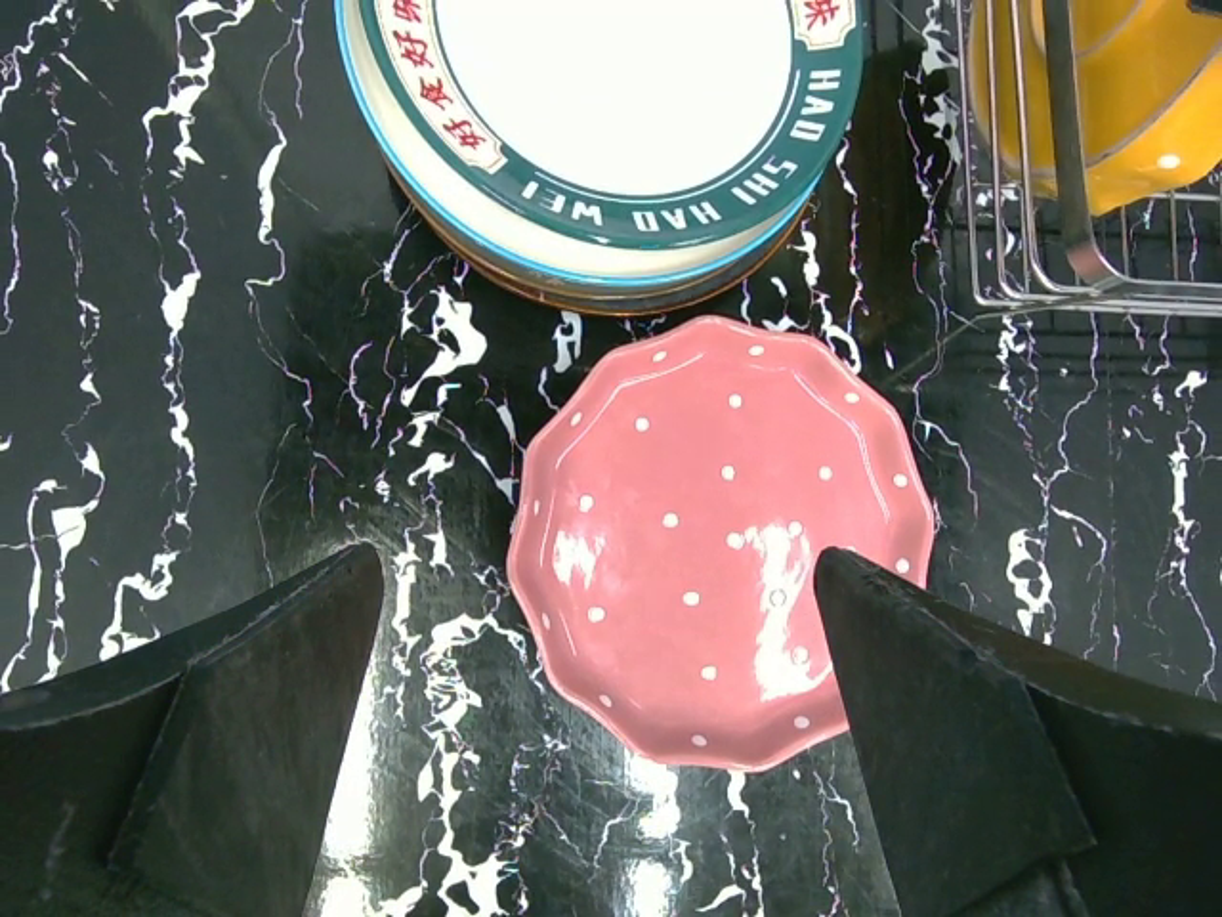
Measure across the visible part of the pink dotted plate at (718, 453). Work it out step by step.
Actual span ~ 19.3 cm
Opposite edges: (611, 730), (818, 342)
Span in the image = sqrt((818 - 611)**2 + (730 - 342)**2) = 440 px
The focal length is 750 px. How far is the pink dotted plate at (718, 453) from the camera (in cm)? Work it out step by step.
Distance = focal length * actual span / span in the image = 750 * 19.3 / 440 = 32.9 cm
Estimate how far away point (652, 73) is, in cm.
30.7
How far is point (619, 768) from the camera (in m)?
0.350
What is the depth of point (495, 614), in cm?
34.6
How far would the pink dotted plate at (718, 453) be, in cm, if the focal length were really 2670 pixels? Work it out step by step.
Distance = focal length * actual span / span in the image = 2670 * 19.3 / 440 = 117.1 cm
